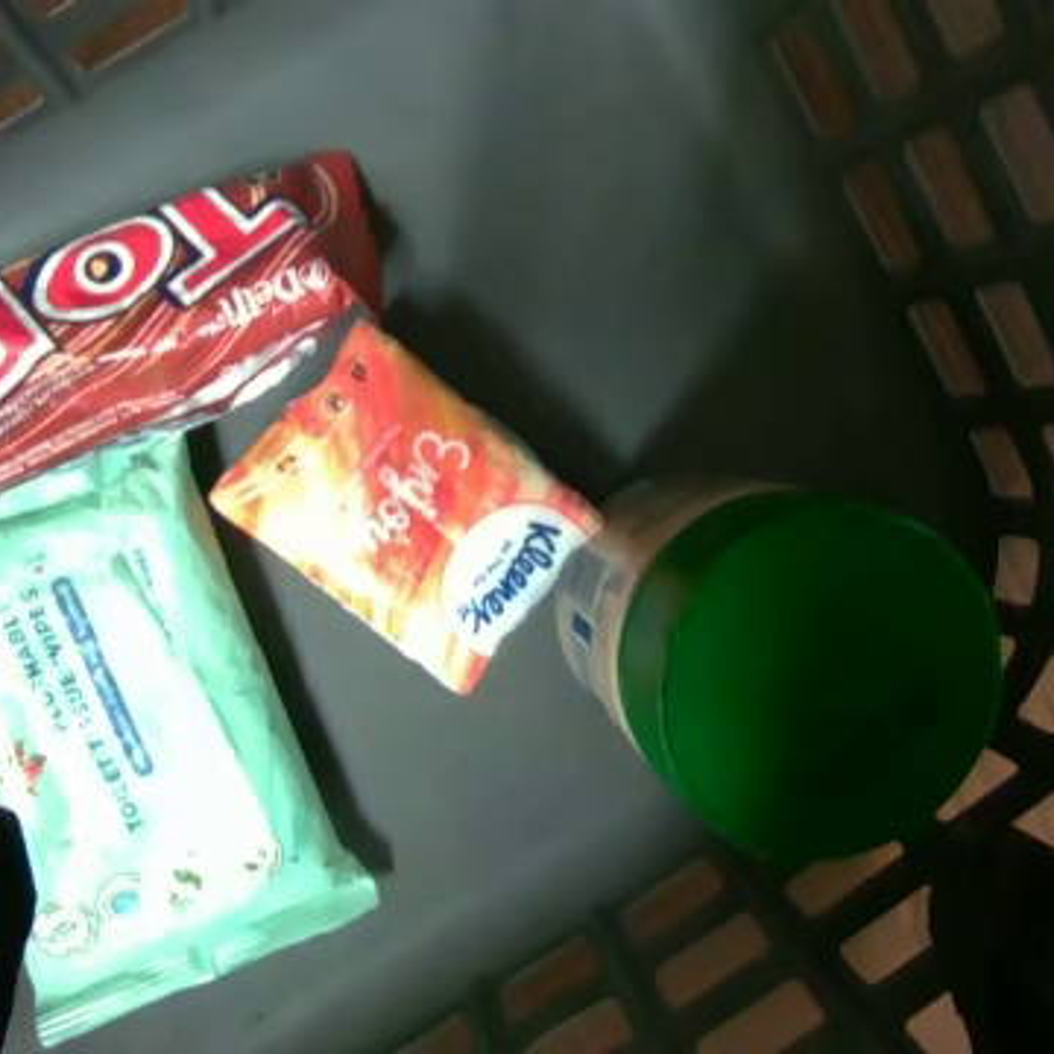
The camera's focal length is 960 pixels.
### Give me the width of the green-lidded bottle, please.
82 millimetres.

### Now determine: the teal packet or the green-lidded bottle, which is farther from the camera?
The teal packet.

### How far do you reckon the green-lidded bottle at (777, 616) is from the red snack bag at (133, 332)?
140 millimetres.

